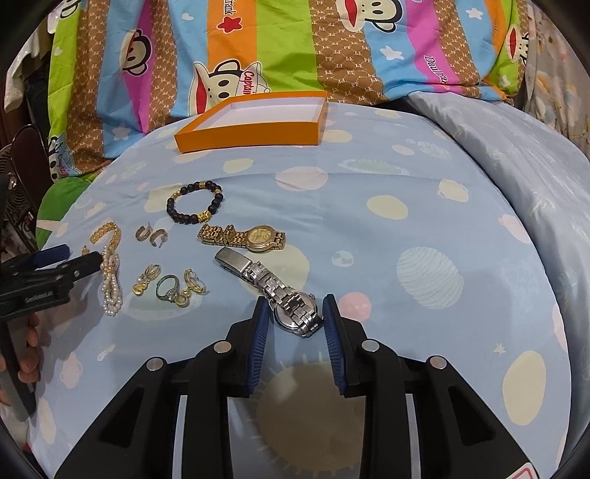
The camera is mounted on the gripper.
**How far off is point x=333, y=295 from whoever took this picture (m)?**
0.120m from the camera.

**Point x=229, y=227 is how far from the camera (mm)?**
165mm or so.

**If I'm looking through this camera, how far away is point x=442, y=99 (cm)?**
Roughly 32.9cm.

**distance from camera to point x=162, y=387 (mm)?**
Close to 54mm.

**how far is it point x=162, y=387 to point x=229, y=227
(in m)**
Estimated: 0.126m.

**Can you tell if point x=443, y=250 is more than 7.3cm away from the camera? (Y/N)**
Y.

